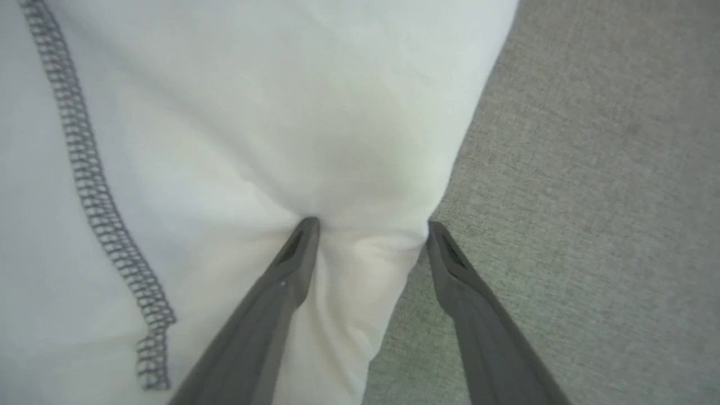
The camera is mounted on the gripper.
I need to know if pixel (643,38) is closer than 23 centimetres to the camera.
Yes

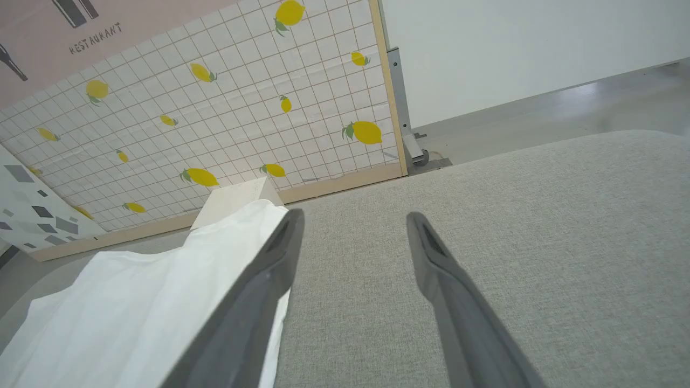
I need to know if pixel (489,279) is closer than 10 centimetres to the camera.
No

